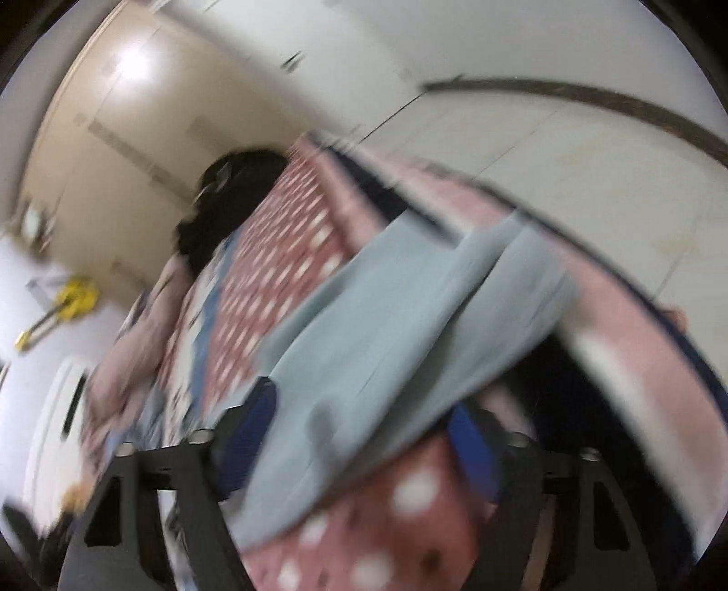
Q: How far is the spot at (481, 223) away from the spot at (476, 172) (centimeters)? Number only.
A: 104.6
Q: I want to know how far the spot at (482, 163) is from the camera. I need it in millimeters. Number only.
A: 963
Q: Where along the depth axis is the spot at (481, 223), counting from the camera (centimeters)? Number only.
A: 14.6
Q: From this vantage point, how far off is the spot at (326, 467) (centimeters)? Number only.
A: 10.4
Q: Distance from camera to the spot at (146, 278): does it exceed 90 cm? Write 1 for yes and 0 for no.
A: 1
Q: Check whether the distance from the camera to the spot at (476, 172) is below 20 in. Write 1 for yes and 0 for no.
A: 0
